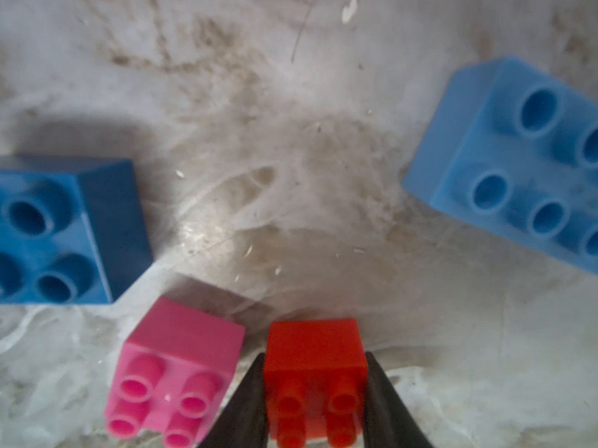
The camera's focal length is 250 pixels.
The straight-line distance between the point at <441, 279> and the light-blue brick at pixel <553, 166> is 0.05 metres.
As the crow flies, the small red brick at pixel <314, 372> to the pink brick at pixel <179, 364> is 0.04 metres.
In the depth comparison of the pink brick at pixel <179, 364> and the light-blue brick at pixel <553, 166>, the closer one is the light-blue brick.
